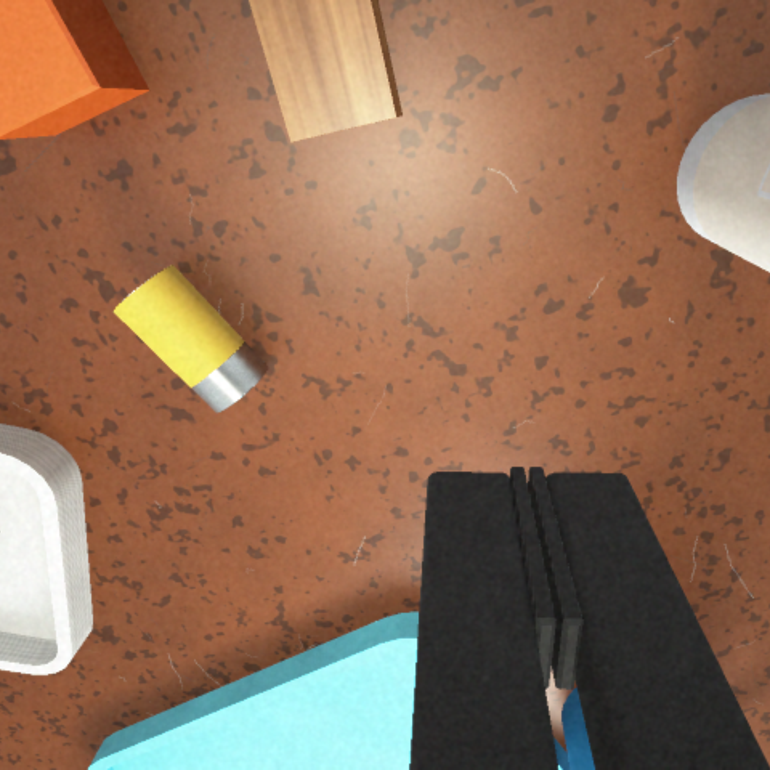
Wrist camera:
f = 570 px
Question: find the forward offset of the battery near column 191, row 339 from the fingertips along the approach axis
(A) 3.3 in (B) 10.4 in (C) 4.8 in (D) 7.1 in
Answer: C

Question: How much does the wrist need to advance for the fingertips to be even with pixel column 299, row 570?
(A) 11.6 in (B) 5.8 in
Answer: B

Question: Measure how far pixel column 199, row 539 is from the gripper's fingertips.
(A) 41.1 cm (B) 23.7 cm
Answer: B

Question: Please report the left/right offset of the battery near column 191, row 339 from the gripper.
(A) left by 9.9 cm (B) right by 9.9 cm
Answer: A

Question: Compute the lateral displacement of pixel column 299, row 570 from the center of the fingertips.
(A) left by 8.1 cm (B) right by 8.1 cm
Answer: A

